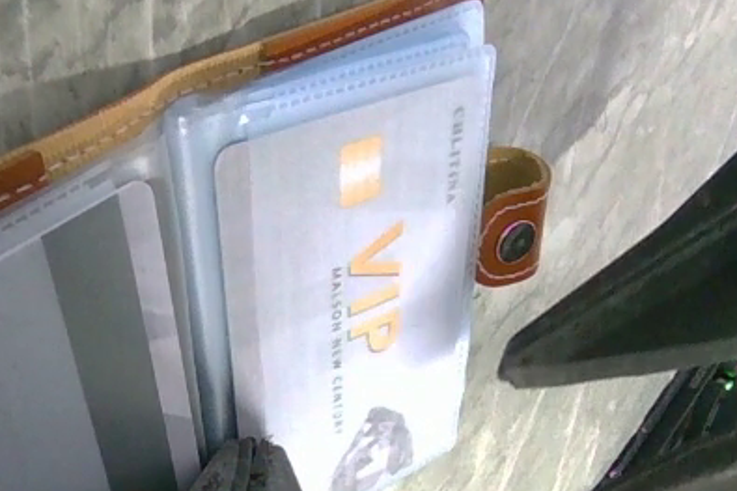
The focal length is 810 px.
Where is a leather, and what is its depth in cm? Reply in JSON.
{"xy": [519, 170], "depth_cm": 16.4}
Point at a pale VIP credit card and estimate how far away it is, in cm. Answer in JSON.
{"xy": [347, 191], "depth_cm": 13.2}
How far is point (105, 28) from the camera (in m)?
0.104
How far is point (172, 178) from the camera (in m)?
0.113
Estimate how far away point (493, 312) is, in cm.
22.3
